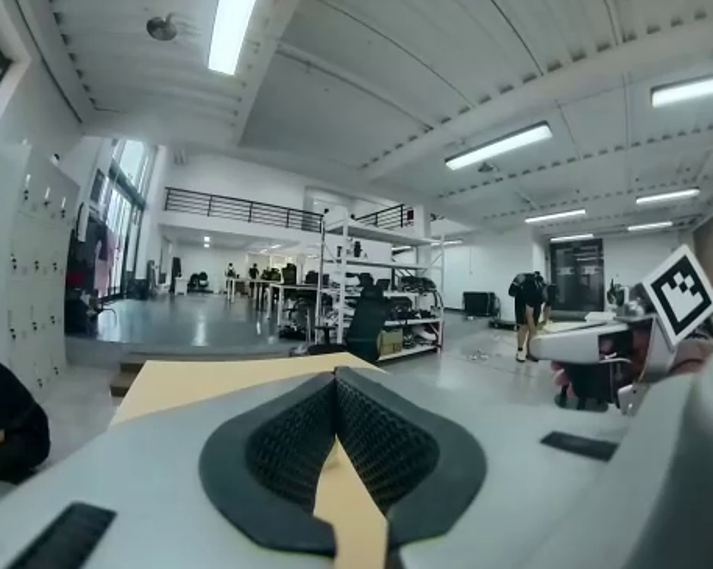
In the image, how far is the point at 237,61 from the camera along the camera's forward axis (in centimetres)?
97.4

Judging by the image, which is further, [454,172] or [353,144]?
[454,172]

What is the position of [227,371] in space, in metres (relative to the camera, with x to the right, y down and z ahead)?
(-0.509, 0.363, 0.843)

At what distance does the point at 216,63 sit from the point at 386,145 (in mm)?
2095

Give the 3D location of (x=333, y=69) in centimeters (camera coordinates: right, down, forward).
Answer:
(-14.4, -169.4, 141.5)

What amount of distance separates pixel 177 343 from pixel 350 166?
320.8cm

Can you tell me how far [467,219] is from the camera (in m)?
4.821

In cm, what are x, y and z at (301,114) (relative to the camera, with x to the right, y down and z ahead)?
(-52.5, -172.3, 198.3)

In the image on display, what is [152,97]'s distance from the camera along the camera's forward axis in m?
1.347

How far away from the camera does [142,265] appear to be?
3.789m

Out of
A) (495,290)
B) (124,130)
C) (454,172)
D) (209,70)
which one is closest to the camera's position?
(209,70)

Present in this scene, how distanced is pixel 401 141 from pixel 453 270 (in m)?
4.197

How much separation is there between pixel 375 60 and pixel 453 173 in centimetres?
233.4

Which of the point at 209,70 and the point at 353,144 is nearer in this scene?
the point at 209,70

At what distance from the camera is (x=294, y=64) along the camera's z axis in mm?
1343

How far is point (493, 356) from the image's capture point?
3553 mm

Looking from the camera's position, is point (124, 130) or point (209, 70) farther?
point (124, 130)

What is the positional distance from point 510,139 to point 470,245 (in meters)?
4.312

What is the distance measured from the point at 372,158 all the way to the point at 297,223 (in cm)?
259.4

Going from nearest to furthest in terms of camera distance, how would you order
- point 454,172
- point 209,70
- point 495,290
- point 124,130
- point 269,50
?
1. point 269,50
2. point 209,70
3. point 124,130
4. point 454,172
5. point 495,290

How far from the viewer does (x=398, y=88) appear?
163.7 centimetres

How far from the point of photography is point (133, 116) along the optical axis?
1.476 meters

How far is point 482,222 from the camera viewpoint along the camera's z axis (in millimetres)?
5014
